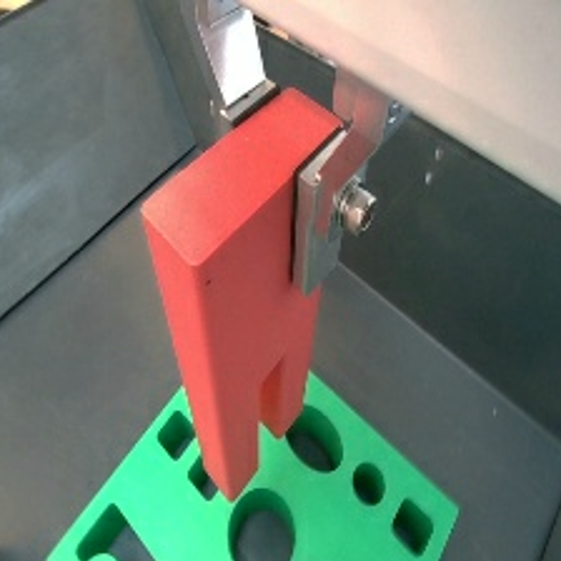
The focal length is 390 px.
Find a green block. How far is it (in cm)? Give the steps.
Location: (374, 522)
Endpoints: (88, 508), (454, 508)
Size in the image = 454 - 88 = 366 px
True size: about 29.1 cm
Distance = focal length * true size / size in the image = 390 * 29.1 / 366 = 31.0 cm
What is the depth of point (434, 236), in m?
0.380
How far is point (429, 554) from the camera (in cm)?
29.2
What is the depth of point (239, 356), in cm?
14.0
